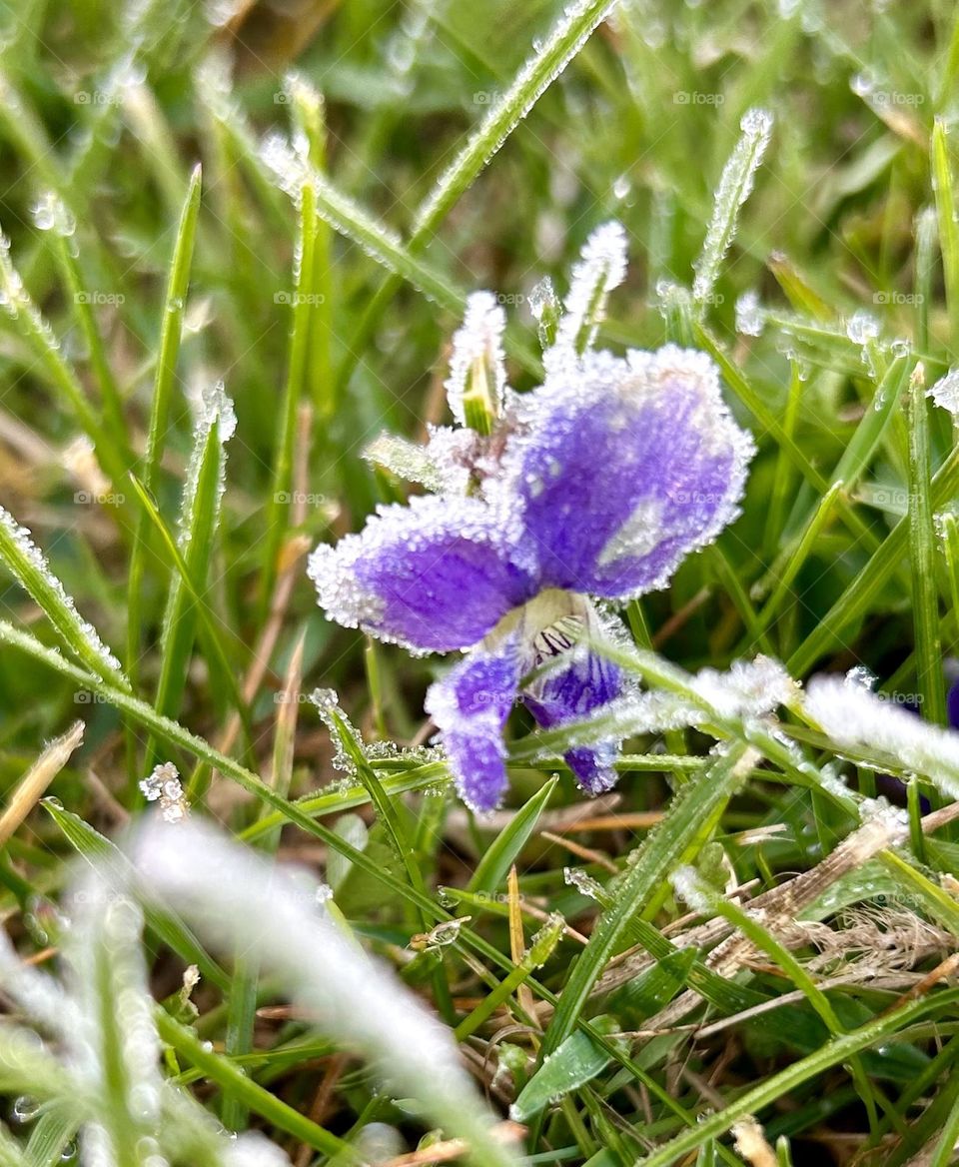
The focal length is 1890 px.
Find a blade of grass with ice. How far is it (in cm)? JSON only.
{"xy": [161, 404], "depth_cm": 9.1}
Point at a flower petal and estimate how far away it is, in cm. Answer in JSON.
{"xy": [626, 470], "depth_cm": 7.4}
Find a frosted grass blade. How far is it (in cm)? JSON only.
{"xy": [730, 200], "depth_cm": 8.8}
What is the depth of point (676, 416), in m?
0.07
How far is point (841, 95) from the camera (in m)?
0.12
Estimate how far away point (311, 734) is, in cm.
10.0
